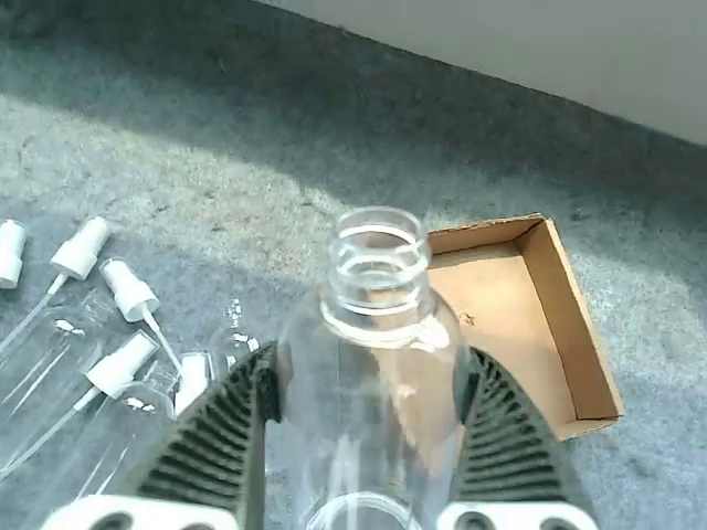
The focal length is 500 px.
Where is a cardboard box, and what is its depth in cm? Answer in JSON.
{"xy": [502, 273], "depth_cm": 40.1}
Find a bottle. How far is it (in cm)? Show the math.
Position in the image: (373, 358)
Edge pixels: (277, 368), (471, 368)
Apparent size = 471 − 277 = 194 px
Physical size ≈ 4.5 cm
Depth = focal length × physical size ÷ apparent size = 500 × 4.5 ÷ 194 = 11.6 cm
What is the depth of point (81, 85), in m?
0.38
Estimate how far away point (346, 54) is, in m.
0.44
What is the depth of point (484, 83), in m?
0.46
